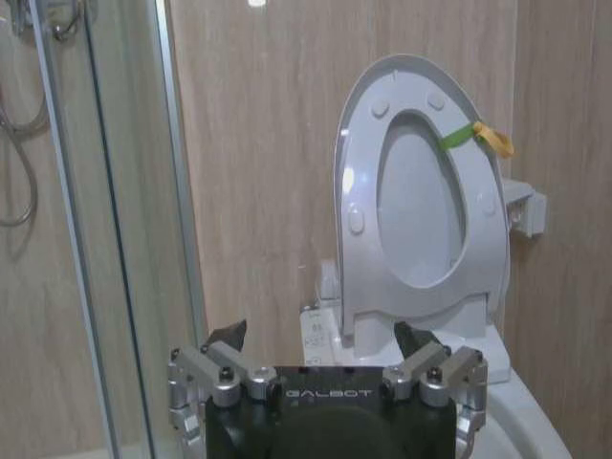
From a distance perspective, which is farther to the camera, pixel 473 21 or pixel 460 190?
pixel 473 21

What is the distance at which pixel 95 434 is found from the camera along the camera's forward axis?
1038 mm

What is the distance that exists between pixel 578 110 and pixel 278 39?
2.741 ft

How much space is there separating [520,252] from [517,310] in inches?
6.28

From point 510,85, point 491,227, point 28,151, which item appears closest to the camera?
point 491,227

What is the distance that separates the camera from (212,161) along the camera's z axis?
38.49 inches

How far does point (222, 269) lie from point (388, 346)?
56.3 cm

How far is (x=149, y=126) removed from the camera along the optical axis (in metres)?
0.89

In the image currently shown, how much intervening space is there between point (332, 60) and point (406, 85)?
0.32 m

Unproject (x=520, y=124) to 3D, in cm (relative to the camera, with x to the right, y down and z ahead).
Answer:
(70.0, -25.9, 100.7)

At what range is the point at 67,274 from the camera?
3.173 ft

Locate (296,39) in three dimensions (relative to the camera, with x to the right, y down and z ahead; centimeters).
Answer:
(-3.3, -43.4, 94.1)

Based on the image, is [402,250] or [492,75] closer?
[402,250]

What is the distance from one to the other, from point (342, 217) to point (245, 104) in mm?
480

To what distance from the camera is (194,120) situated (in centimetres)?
95.6

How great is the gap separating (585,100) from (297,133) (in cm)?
77.3

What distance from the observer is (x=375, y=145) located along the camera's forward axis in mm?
697

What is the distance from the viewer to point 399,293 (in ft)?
2.29

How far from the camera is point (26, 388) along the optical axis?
993 millimetres

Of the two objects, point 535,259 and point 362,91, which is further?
point 535,259

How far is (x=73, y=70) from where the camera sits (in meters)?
0.88

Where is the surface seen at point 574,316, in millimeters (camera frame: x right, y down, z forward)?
(768, 188, 879)

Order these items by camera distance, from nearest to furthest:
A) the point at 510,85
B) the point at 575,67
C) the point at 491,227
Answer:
the point at 491,227 < the point at 575,67 < the point at 510,85
